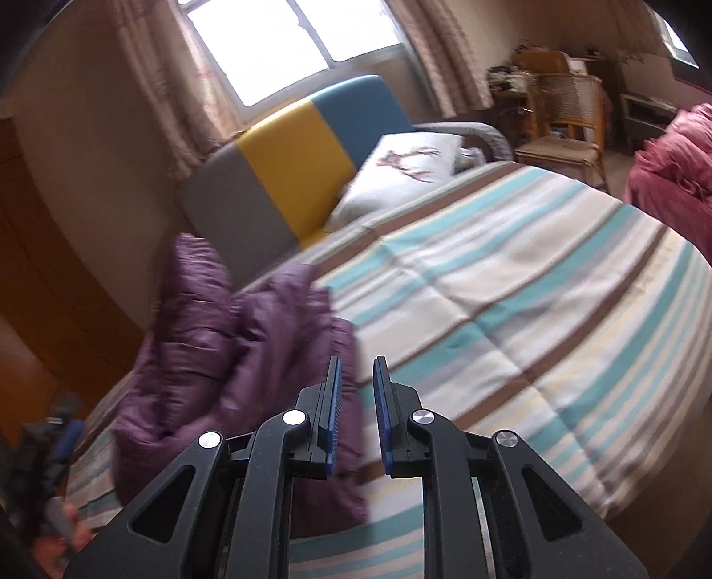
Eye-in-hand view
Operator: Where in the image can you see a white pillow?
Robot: (401,174)
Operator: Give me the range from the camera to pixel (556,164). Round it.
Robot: 78 centimetres
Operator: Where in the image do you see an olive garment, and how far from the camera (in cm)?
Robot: Not in frame
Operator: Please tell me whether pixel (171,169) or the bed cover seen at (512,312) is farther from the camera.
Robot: Pixel (171,169)
